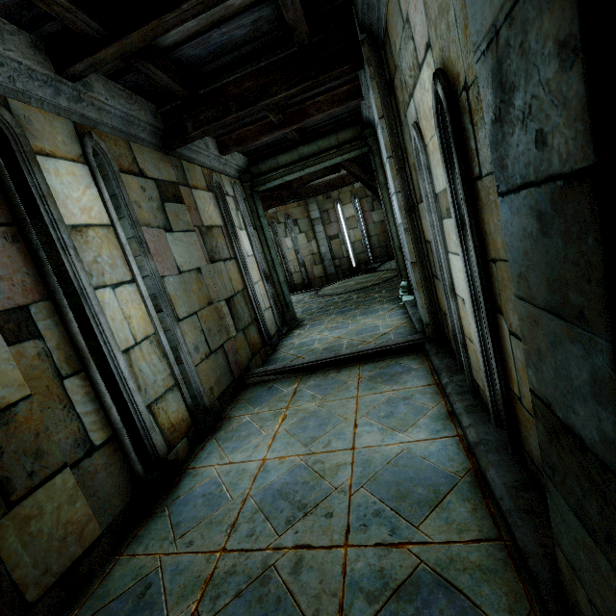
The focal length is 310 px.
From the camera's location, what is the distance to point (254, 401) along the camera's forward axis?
4.51 m

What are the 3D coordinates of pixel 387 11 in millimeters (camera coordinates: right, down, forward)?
(725, -2711, 2812)

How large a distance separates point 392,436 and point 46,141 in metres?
4.23

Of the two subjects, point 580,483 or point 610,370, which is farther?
point 580,483

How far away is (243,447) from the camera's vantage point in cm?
347

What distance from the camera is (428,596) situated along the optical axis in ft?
5.36

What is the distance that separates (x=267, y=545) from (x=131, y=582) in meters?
1.03

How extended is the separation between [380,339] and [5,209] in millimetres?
4942

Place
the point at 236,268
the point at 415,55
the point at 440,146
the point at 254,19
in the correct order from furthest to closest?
the point at 236,268 > the point at 254,19 > the point at 415,55 > the point at 440,146

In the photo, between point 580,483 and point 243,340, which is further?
point 243,340

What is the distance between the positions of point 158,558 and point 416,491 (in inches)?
79.9

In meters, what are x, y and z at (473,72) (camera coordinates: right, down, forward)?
(0.76, -1.09, 1.43)

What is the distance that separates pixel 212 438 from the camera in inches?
152

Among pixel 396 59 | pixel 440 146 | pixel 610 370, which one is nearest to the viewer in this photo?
pixel 610 370

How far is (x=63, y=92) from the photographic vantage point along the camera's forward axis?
9.92 feet

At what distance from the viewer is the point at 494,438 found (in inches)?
92.7

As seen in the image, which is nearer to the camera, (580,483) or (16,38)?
(580,483)

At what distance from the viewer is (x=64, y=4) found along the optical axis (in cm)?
234

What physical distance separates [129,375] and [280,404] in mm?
1913

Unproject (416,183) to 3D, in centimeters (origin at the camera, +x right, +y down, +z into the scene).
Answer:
(122, -141, 348)

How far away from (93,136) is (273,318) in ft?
15.5

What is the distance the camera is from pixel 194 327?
4301mm

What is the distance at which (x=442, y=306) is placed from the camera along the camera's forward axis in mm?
3777
